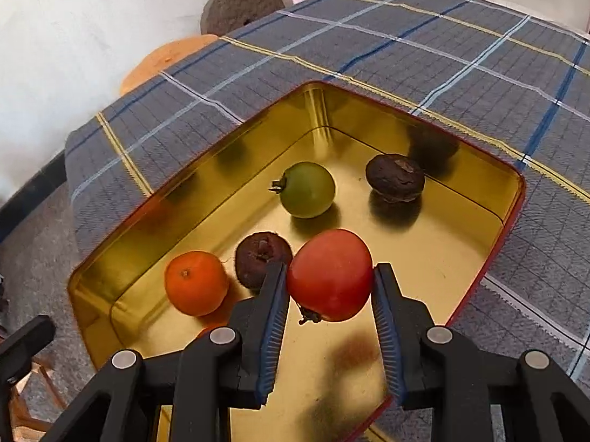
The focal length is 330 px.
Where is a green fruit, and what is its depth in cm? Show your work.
Position in the image: (305, 187)
Edges: (286, 170), (326, 210)
Span in pixels = sqrt((326 - 286)^2 + (210 - 170)^2) = 57 px
Actual span: about 3.5 cm
Depth = focal length * actual span / span in pixels = 330 * 3.5 / 57 = 20.3 cm
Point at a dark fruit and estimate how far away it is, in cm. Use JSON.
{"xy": [260, 248], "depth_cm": 18.6}
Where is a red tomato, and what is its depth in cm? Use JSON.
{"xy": [330, 277], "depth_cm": 9.6}
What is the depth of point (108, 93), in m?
1.294
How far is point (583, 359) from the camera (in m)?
0.130
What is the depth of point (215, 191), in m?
0.229
